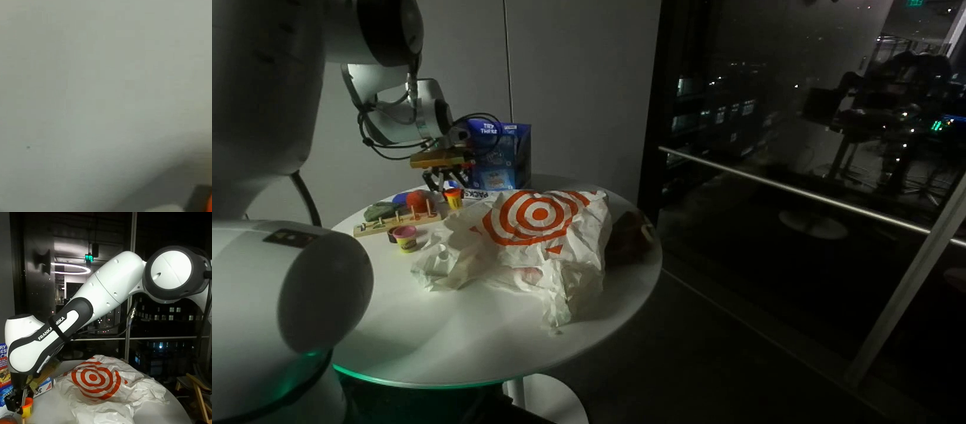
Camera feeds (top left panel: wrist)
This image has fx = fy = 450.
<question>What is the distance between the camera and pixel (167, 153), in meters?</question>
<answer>0.195 meters.</answer>
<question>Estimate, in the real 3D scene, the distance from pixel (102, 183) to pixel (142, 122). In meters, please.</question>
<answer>Best guess: 0.037 meters.</answer>
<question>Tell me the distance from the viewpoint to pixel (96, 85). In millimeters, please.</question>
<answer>I'd estimate 195 millimeters.</answer>
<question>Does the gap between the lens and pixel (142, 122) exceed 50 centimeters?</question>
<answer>Nope</answer>
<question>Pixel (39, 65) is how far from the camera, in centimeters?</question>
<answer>Around 19.9 centimeters.</answer>
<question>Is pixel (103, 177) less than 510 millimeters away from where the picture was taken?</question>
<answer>Yep</answer>
